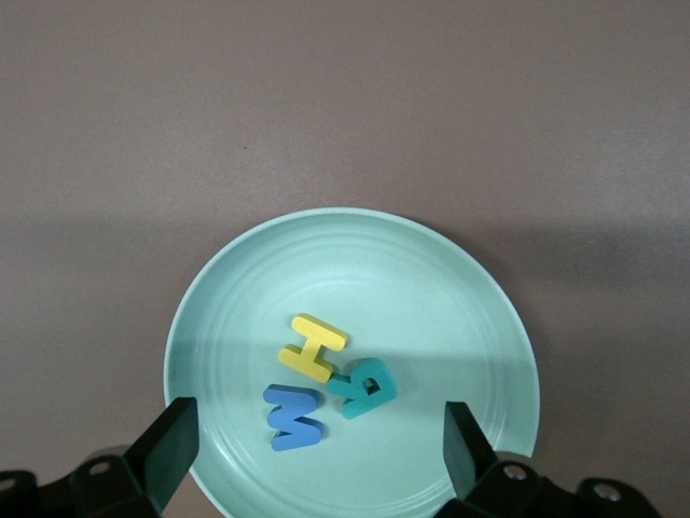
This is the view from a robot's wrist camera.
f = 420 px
Point to a blue letter. -> (294, 416)
What's the camera depth reading for the surface at (238, 481)? -> Roughly 24.7 centimeters.
Locate the teal letter and estimate the distance from the camera (cm). -> (364, 387), 23.3 centimeters
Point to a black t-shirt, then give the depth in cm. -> The camera can't see the black t-shirt from here.
